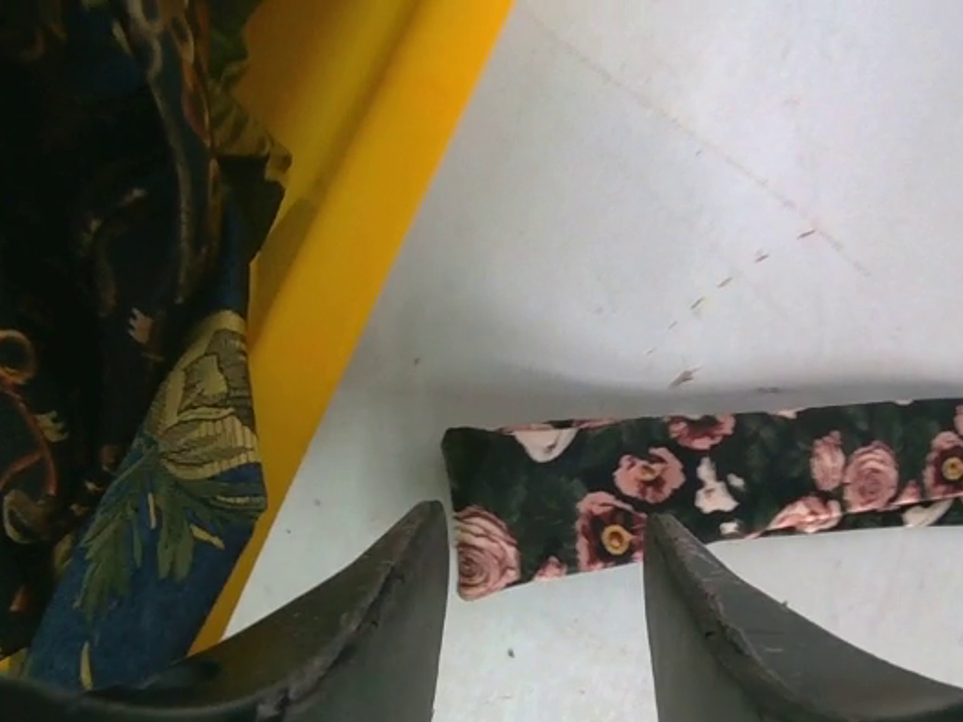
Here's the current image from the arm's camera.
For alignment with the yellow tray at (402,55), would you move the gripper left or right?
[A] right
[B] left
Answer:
[B]
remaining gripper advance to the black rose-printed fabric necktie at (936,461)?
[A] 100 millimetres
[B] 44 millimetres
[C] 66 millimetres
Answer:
[C]
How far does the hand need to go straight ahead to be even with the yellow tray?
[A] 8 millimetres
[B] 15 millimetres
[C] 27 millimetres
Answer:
[C]
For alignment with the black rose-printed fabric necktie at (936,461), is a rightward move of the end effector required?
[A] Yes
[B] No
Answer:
[A]
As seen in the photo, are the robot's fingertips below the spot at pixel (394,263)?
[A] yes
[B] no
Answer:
[A]
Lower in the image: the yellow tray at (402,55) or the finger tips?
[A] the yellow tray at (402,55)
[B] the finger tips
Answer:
[B]
